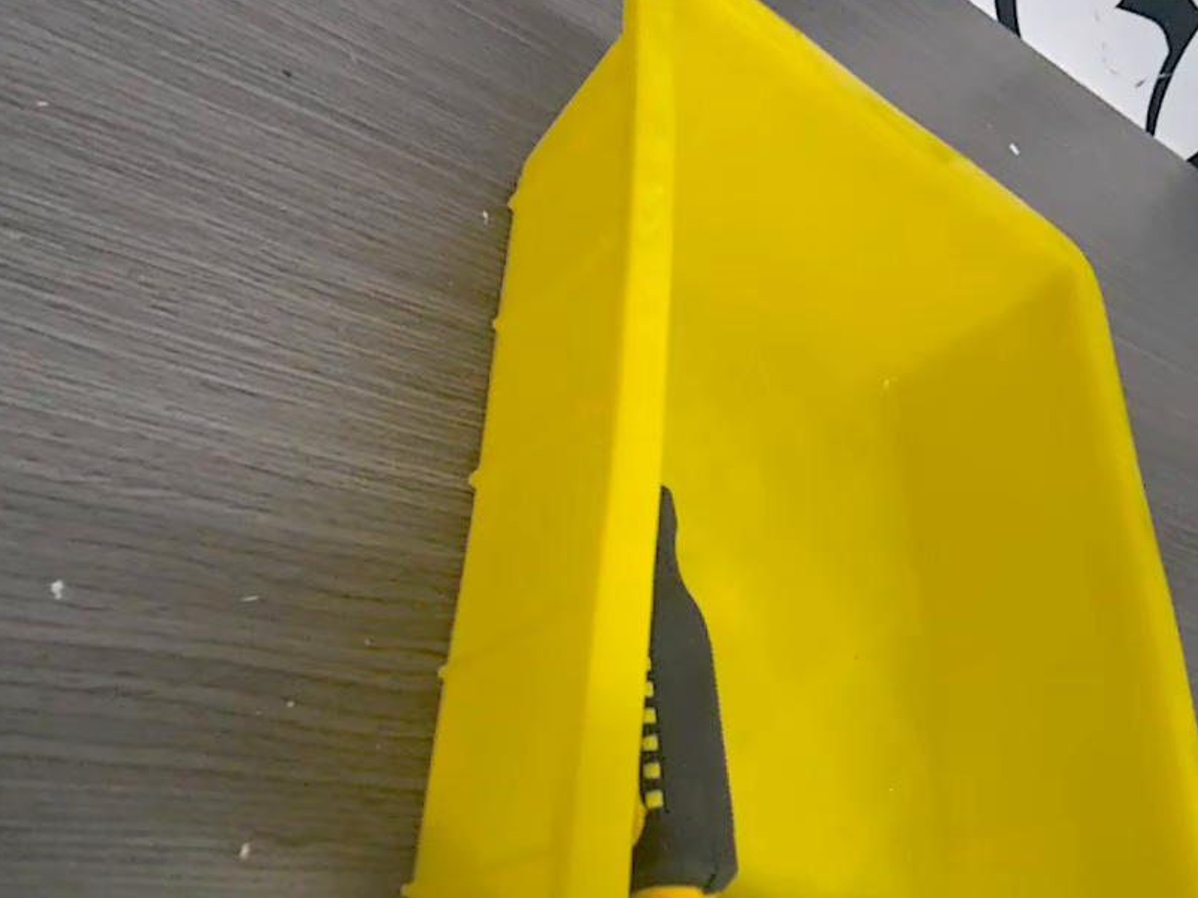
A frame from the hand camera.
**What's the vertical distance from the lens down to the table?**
19.1cm

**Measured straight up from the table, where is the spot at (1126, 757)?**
6.9cm

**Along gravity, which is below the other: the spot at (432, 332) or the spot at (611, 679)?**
the spot at (432, 332)

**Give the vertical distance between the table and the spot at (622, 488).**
7.7cm

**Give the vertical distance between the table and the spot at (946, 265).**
5.7cm

